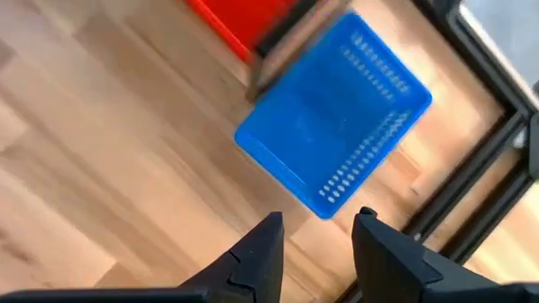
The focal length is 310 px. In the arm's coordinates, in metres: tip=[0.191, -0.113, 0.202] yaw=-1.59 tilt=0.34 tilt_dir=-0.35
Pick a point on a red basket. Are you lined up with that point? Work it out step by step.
Red basket: at (239, 20)
Going straight down, the gripper lands at: (276, 182)
Offset right in the image ≈ -0.039 m
Offset up in the image ≈ 0.165 m
Image right, in the arm's axes = (cos(yaw), sin(yaw)) = (cos(-1.59), sin(-1.59)) = (-0.019, -1.000)
Image up, in the arm's axes = (-sin(yaw), cos(yaw)) = (1.000, -0.019)
Move = offset right · image right + offset up · image up = -0.039 · (-0.019, -1.000) + 0.165 · (1.000, -0.019) = (0.166, 0.036) m
Target = tip + move = (0.191, -0.113) + (0.166, 0.036) = (0.357, -0.077) m
Length of the move = √(0.166² + 0.036²) = 0.170 m
Lined up (within 0.02 m)? 0.170 ≥ 0.02, so no
